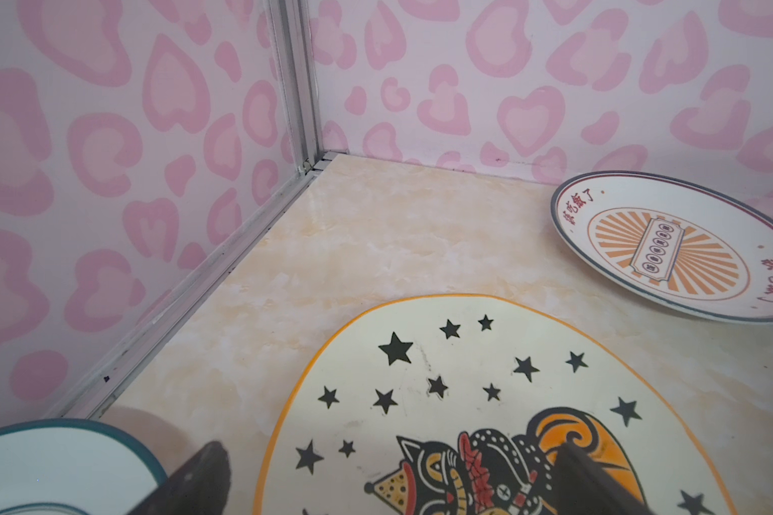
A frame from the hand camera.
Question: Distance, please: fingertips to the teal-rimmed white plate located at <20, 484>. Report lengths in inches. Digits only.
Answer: 8.0

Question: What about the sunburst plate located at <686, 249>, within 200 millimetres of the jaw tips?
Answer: No

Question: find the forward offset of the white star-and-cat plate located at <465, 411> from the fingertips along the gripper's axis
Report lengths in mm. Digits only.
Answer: 84

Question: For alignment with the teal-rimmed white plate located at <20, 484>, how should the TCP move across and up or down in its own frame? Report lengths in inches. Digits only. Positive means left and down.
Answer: 7.1, 3.1

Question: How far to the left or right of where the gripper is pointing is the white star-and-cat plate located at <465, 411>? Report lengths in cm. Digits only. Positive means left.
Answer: -4.9

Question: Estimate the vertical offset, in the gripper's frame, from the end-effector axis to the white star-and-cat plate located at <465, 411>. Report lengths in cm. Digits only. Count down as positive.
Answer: 7.5

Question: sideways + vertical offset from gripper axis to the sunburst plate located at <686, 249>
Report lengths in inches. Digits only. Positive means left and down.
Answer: -11.0, 1.5

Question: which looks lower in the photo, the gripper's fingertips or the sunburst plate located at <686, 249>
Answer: The gripper's fingertips

